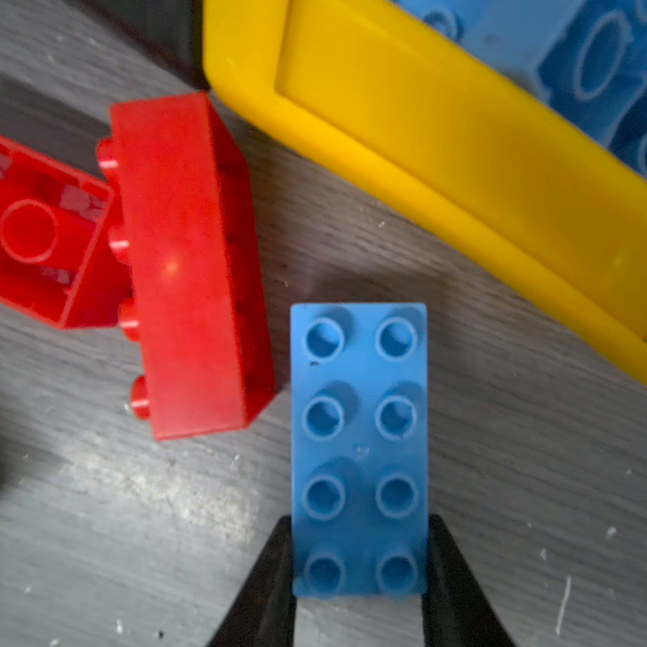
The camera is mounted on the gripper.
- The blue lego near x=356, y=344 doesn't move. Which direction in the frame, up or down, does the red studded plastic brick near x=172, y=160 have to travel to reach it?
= down
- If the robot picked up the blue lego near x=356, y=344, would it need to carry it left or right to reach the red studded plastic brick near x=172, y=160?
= left
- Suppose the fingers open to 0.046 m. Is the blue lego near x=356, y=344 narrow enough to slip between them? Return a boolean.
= true
